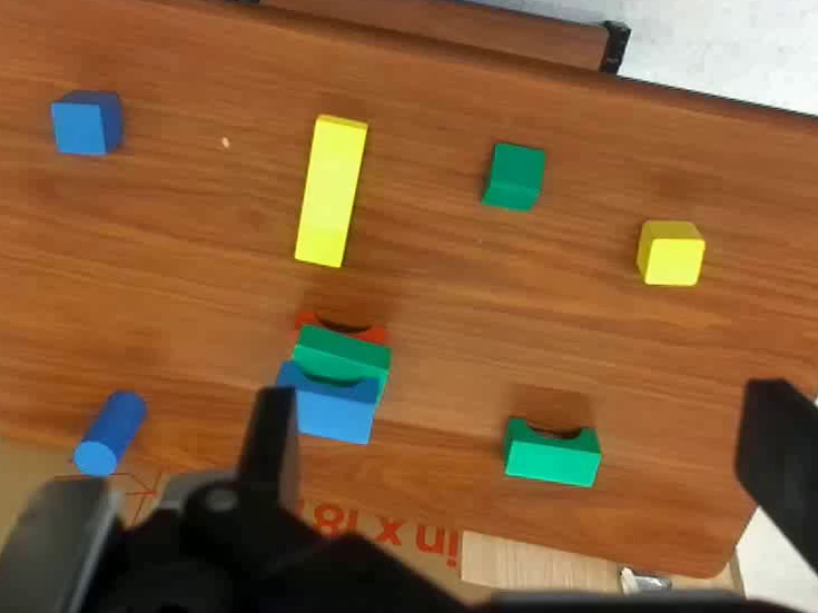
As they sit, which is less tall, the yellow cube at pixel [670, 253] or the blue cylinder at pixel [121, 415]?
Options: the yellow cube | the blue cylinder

the yellow cube

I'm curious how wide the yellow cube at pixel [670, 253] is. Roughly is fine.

4 centimetres

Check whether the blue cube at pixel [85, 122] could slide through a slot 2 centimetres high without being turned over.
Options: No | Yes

No

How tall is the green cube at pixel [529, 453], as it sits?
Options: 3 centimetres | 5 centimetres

3 centimetres

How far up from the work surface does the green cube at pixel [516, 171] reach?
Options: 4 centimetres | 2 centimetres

2 centimetres

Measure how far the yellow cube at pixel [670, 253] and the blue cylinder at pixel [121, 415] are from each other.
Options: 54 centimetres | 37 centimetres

37 centimetres

